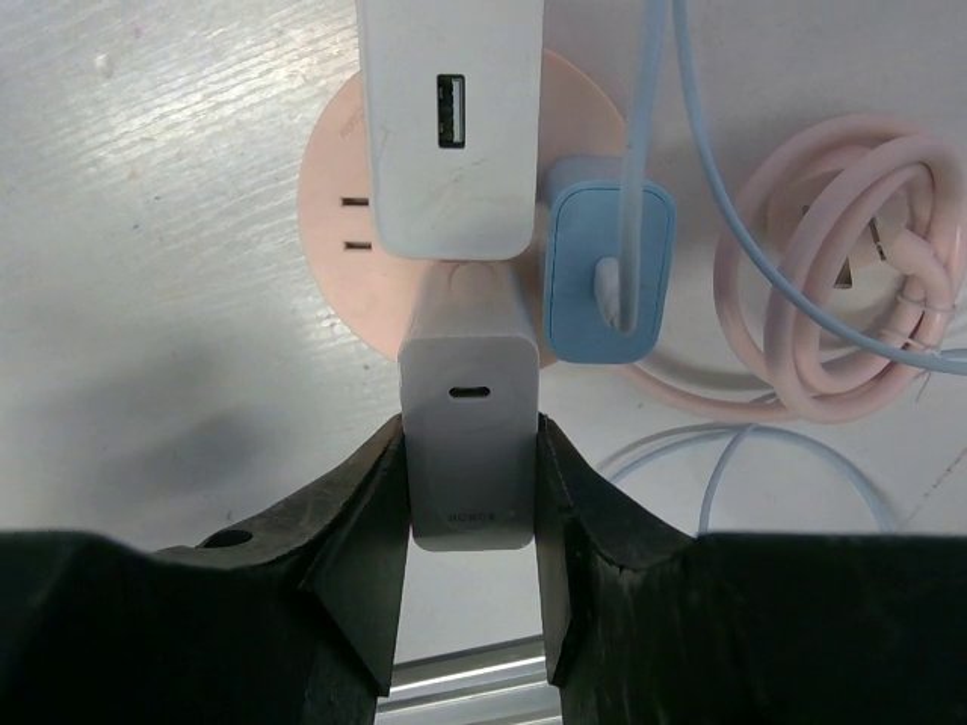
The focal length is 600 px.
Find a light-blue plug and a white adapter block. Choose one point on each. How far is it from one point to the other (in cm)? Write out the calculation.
Light-blue plug: at (582, 185), depth: about 13.1 cm
White adapter block: at (451, 67), depth: about 10.4 cm
Offset across the image: about 3.0 cm
Depth offset = 13.1 - 10.4 = 2.7 cm
Total distance = sqrt(offset across the image^2 + depth offset^2) = sqrt(3.0^2 + 2.7^2) = 4.0 cm
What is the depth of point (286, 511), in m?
0.088
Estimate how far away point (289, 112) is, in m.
0.183
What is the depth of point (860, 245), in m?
0.193
